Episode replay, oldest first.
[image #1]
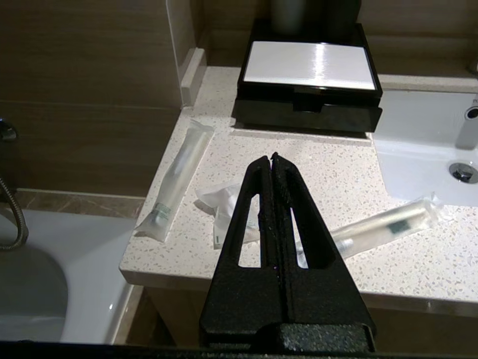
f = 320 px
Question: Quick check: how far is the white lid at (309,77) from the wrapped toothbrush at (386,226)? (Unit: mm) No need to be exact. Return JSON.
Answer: {"answer_mm": 250}

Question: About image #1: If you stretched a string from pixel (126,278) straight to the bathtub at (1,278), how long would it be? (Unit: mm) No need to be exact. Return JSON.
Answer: {"answer_mm": 636}

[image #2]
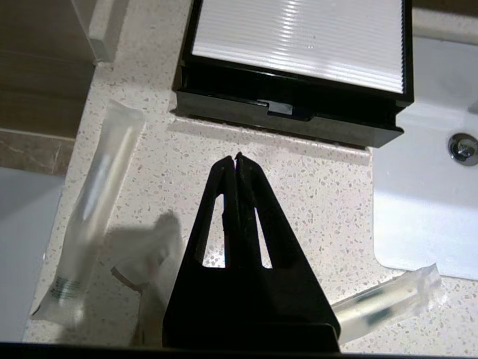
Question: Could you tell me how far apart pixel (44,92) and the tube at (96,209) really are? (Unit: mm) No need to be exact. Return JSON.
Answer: {"answer_mm": 233}

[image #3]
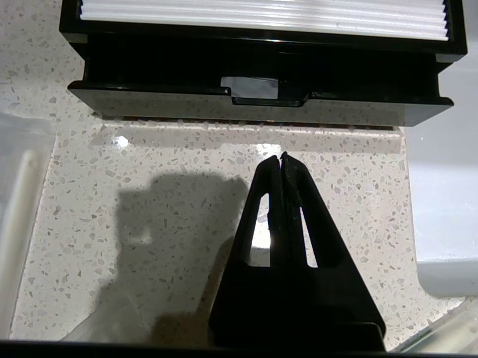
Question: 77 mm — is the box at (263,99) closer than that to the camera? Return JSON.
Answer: {"answer": false}

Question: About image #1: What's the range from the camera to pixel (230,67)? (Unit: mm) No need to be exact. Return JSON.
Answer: {"answer_mm": 660}

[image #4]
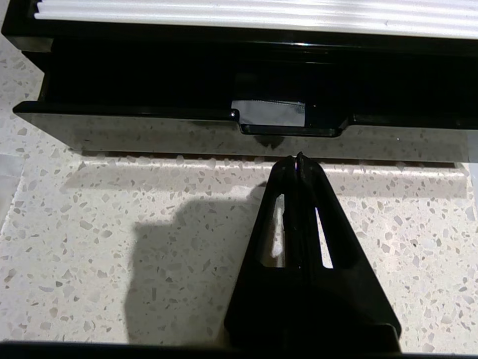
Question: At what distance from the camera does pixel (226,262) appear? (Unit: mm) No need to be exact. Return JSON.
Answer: {"answer_mm": 164}

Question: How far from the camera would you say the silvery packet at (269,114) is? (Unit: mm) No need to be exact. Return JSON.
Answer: {"answer_mm": 164}

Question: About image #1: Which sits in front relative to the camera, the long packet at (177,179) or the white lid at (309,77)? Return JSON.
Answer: {"answer": "long packet"}

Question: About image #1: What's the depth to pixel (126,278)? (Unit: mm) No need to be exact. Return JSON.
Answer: {"answer_mm": 371}

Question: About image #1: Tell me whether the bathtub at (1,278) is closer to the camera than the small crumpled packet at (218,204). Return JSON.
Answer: {"answer": false}

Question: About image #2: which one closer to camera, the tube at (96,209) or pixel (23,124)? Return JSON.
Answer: {"answer": "tube at (96,209)"}

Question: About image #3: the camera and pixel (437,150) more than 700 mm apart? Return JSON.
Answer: {"answer": false}

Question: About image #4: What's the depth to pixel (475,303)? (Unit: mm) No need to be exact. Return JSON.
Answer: {"answer_mm": 152}

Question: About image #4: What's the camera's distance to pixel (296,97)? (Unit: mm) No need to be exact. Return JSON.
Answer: {"answer_mm": 157}

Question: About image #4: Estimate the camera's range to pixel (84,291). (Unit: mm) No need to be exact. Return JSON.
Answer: {"answer_mm": 164}

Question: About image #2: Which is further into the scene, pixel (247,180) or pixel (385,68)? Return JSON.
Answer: {"answer": "pixel (385,68)"}

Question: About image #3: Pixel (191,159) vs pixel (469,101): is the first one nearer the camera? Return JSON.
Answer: {"answer": true}

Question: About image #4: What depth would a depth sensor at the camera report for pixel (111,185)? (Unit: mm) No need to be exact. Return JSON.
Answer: {"answer_mm": 179}

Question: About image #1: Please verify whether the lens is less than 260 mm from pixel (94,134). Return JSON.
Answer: {"answer": false}

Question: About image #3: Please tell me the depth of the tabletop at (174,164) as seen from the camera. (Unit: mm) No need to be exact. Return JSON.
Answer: {"answer_mm": 224}

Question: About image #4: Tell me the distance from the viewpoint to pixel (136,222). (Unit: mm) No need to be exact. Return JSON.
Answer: {"answer_mm": 172}

